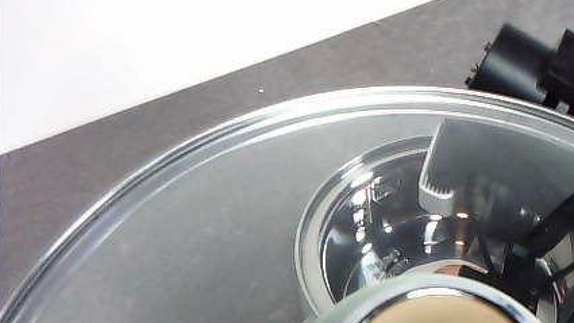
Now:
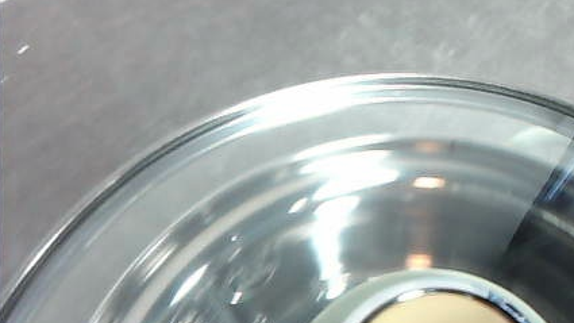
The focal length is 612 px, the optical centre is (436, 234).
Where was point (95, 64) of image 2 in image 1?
hidden
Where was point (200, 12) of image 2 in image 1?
[362, 81]
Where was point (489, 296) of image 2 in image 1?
moved
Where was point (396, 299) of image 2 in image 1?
moved
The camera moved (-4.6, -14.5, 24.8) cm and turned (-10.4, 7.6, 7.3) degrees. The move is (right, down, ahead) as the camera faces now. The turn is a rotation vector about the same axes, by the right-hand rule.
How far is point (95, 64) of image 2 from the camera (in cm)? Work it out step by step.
In image 1: hidden, so can't triangulate
Depth by eye ≈ 45.6 cm
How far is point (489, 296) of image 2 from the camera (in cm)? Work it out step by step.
In image 1: it moved, so can't triangulate
Depth by eye ≈ 11.8 cm
